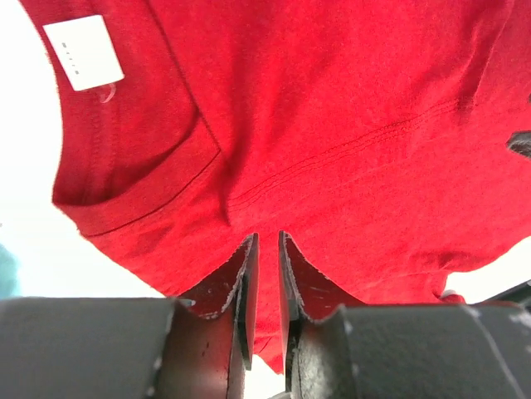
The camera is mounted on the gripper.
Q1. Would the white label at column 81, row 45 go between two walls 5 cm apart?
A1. Yes

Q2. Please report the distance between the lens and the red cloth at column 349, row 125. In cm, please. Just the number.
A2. 20.1

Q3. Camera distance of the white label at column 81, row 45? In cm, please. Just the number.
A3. 13.6

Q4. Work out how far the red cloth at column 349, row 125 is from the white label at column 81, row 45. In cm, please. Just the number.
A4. 14.6

